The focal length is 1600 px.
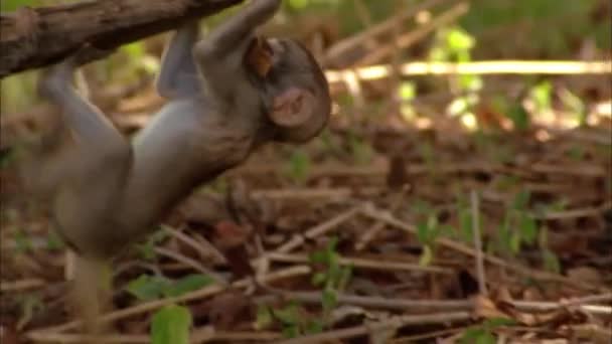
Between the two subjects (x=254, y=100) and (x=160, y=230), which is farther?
(x=160, y=230)

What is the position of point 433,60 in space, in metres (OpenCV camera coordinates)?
(0.56, -0.49, 7.00)

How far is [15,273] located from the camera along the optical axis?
4.81 metres

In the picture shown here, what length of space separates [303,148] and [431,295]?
1.69 meters

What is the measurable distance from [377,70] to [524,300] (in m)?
2.66

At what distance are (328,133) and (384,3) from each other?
2596 millimetres

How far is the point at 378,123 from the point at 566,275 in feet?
6.55

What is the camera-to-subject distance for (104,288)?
387 centimetres

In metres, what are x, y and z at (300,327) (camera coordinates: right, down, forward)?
(-0.01, 0.39, 4.02)

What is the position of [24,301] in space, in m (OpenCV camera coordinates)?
(-0.79, 0.36, 4.51)

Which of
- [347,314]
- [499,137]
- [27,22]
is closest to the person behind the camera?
[27,22]

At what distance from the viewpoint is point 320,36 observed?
311 inches

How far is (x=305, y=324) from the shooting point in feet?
13.2

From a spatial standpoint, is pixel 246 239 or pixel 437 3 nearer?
pixel 246 239

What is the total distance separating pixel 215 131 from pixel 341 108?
9.68 ft

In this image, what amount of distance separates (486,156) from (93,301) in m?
2.79

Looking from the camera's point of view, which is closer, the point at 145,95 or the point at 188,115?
the point at 188,115

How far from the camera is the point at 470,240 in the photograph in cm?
477

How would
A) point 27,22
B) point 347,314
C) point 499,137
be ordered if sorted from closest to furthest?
point 27,22 < point 347,314 < point 499,137

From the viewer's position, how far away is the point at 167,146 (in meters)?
3.67

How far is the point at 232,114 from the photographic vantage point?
12.2ft

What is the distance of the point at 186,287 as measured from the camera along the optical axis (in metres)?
4.06

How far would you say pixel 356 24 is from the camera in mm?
8297
